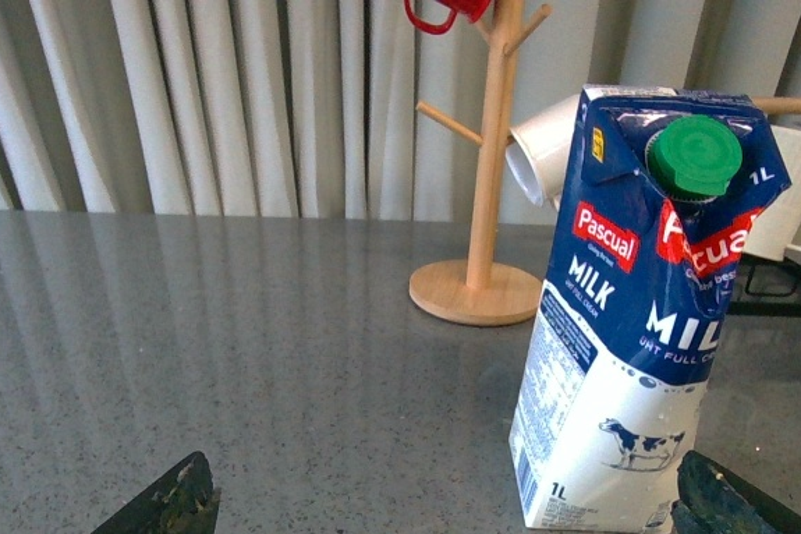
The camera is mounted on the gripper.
Depth estimate for the milk, please. Measure in inches. Roughly is fine. Don't use digits.
eight inches
What does the milk measure lengthwise (inches)? Roughly is fine. Don't use digits.
eight inches
